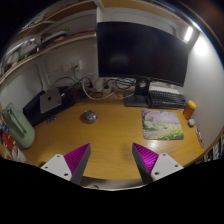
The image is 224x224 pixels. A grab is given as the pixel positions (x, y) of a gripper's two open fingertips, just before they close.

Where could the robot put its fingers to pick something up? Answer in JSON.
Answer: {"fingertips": [[83, 117], [99, 117]]}

